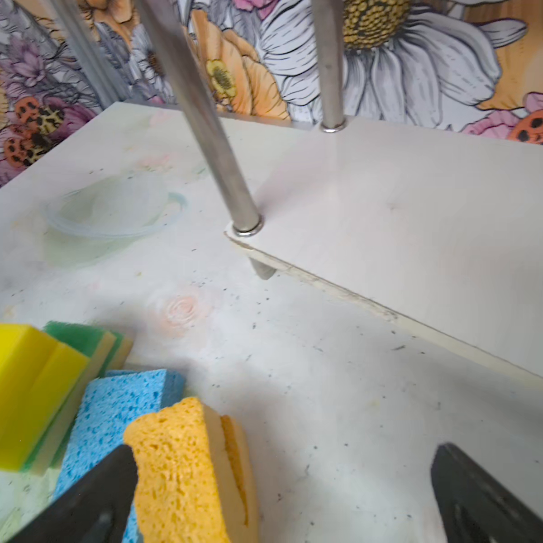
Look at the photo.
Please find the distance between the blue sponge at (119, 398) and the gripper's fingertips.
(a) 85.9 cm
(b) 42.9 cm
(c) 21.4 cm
(c) 21.4 cm
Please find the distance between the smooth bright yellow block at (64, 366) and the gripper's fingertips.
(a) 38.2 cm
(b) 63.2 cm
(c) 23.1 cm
(c) 23.1 cm
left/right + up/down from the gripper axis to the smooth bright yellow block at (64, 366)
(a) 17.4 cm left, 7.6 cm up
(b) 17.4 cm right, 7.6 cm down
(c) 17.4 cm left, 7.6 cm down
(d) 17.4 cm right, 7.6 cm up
(c) 17.4 cm left, 7.6 cm down
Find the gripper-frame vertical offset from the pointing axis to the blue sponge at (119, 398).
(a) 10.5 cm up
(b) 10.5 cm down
(b) 10.5 cm down
